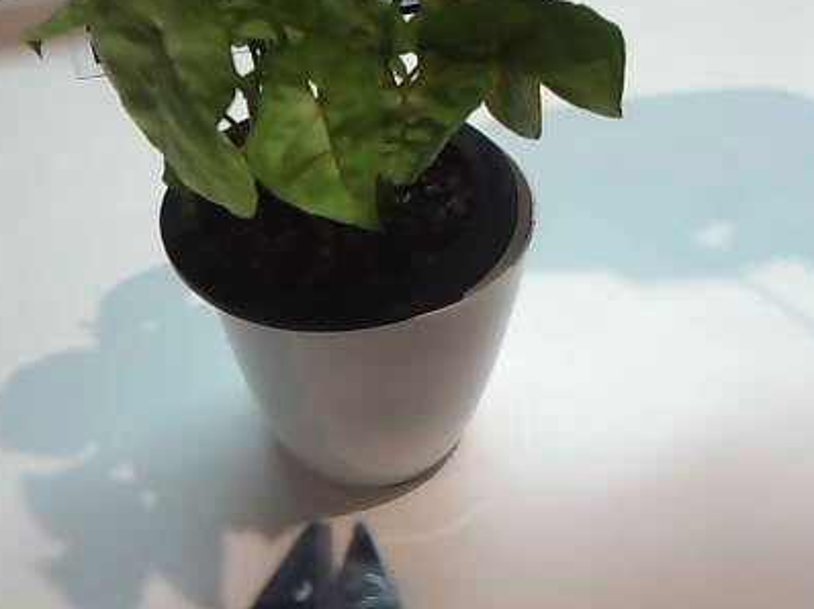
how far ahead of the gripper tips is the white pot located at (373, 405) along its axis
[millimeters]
195 mm
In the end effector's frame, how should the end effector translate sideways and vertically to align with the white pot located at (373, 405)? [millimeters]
13 mm left, 156 mm down
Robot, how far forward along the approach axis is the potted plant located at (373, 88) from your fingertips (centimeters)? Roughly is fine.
17 cm
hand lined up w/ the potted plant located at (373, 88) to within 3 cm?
yes
